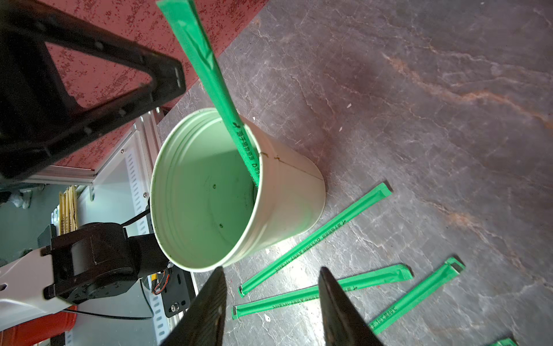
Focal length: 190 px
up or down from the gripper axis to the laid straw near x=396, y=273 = Down.
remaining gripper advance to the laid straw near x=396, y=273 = 71 millimetres.
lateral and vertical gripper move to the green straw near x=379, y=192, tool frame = Right: 116 millimetres, down: 29 millimetres.
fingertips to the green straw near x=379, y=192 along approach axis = 119 millimetres.
